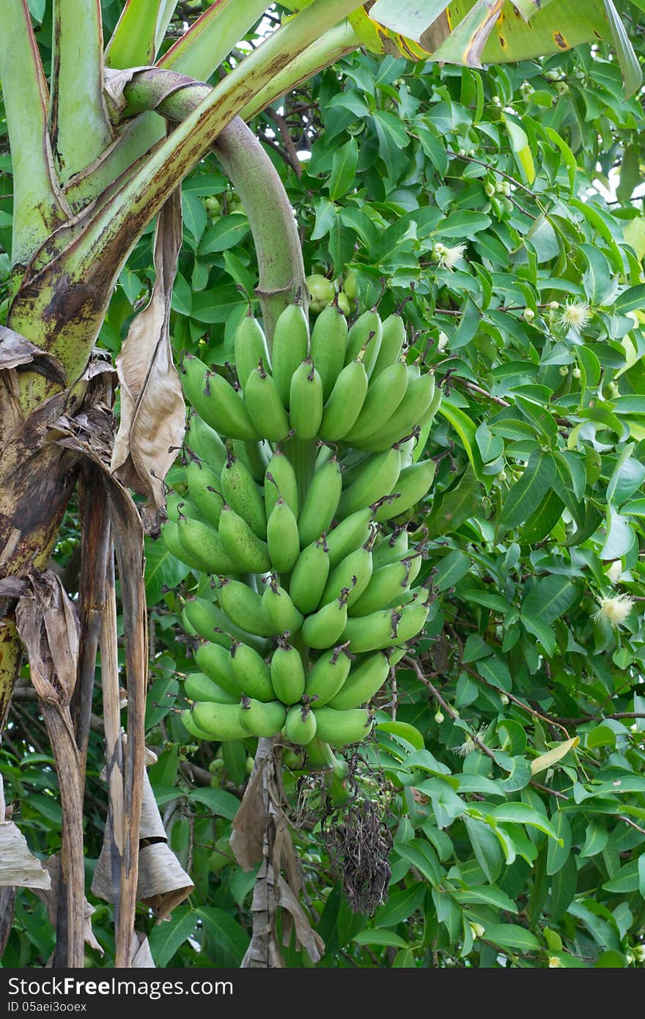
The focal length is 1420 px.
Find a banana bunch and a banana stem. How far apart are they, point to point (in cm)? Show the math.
Banana bunch: at (300, 529), depth ~ 155.9 cm
Banana stem: at (266, 221), depth ~ 144.4 cm
Difference in the image plane ~ 31.6 cm
Depth difference = 155.9 - 144.4 = 11.5 cm
Straight-line distance = sqrt(difference in the image plane**2 + depth difference**2) = sqrt(31.6**2 + 11.5**2) = 33.6 cm
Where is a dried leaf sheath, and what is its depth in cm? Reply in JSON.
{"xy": [151, 379], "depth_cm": 153.3}
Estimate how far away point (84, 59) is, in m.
1.530
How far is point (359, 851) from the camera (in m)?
1.646
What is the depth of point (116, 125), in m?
1.549
